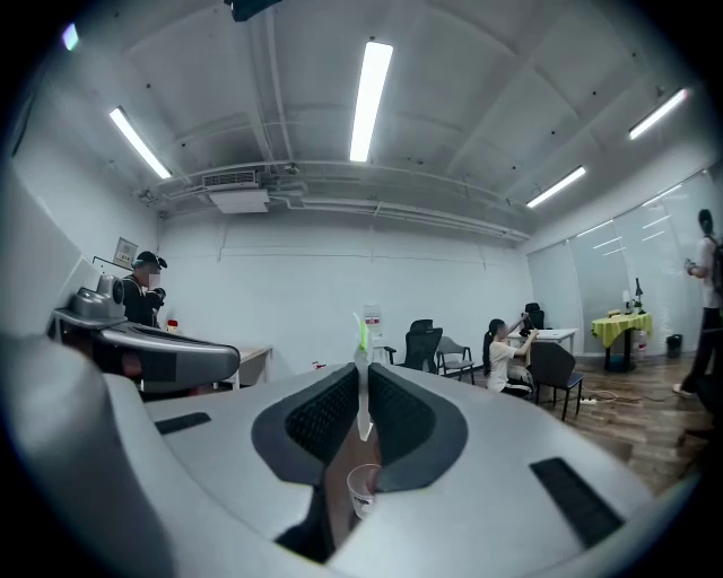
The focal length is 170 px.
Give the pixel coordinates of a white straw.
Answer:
[363, 390]

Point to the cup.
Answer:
(363, 489)

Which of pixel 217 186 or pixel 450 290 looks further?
pixel 450 290

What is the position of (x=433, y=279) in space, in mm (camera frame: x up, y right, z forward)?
(105, 1391, 3285)

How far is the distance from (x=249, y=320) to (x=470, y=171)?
5.342 metres

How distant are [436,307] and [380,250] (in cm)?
157.0

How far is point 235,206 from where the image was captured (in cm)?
257.1

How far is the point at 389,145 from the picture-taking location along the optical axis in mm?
2621

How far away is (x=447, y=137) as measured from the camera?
2.314 m

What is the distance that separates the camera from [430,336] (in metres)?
2.085

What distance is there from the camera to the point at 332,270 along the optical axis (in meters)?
3.034

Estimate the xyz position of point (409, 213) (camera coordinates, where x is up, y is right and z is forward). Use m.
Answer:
(1.306, 0.843, 2.968)

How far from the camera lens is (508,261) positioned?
12.285 feet

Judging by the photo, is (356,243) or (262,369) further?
(356,243)

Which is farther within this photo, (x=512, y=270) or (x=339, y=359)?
(x=512, y=270)

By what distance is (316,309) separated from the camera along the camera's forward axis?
9.309 feet

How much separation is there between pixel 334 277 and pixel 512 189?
436.5 cm

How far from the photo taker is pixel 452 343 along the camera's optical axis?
2.696m

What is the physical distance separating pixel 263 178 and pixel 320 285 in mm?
2137
